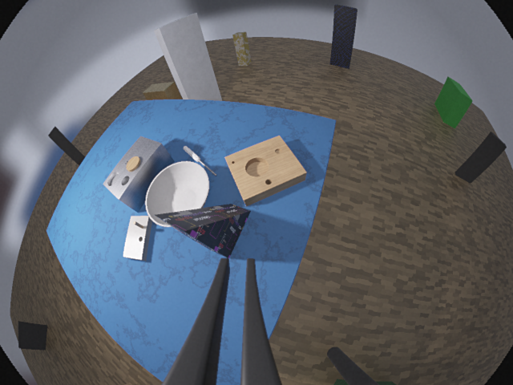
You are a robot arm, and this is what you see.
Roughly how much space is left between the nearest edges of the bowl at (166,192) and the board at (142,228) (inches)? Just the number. 1.0
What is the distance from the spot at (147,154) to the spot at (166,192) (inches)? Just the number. 4.2
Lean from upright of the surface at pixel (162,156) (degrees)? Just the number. 0
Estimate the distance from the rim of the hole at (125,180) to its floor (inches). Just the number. 0.6
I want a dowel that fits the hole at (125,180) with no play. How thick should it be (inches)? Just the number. 1.1
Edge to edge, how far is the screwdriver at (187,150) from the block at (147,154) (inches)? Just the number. 1.6
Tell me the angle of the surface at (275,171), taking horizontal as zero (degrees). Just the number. 0
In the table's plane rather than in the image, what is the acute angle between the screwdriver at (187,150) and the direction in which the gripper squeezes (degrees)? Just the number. 45
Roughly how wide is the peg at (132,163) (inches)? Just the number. 1.7
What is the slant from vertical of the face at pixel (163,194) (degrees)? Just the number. 48
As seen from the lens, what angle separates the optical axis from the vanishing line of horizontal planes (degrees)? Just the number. 61
